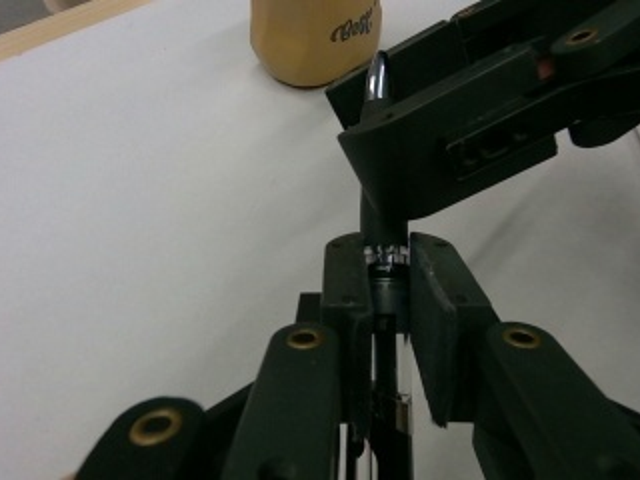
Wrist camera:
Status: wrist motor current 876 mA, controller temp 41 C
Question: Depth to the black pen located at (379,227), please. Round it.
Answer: 9 centimeters.

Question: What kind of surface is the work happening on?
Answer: It's a plain white or light grey surface.

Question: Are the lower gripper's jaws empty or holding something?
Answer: Holding a slim, dark pen-like object

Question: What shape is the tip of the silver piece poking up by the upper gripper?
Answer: It tapers to a rounded, bullet-like point.

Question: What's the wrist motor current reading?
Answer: The wrist motor current is 876 mA.

